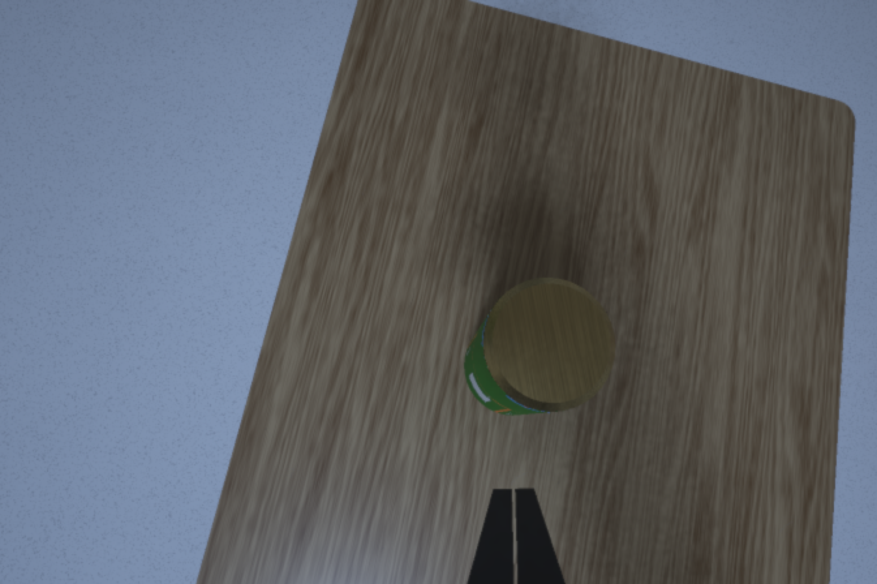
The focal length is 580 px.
forward end effector travel left to the can at (541,350) ... 13.0 cm.
jaw tip to pixel (798,153) distance ... 42.9 cm.
end effector centering move for the can at (541,350) ... Right: 1.5 cm; up: 0.7 cm.
